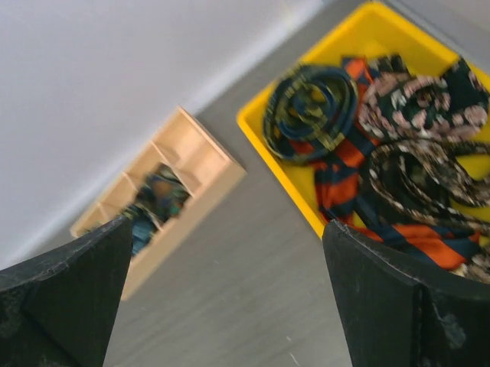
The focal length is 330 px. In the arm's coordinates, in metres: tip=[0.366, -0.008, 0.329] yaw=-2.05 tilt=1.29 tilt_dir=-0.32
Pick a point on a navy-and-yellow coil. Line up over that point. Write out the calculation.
Navy-and-yellow coil: at (311, 111)
Where the gripper would land: (354, 285)
Gap right in the picture ≈ -0.018 m
Gap up in the picture ≈ 0.230 m
Picture right, in the arm's axes = (cos(yaw), sin(yaw)) = (cos(-2.05), sin(-2.05)) = (-0.461, -0.887)
Picture up, in the arm's axes = (-sin(yaw), cos(yaw)) = (0.887, -0.461)
Move = gap right * picture right + gap up * picture up = -0.018 * (-0.461, -0.887) + 0.230 * (0.887, -0.461) = (0.212, -0.090) m
Target = tip + move = (0.366, -0.008) + (0.212, -0.090) = (0.578, -0.098) m
Distance to move = sqrt(0.212^2 + (-0.090)^2) = 0.230 m
Lined up to begin with (within 0.02 m)? 0.230 >= 0.02, so no
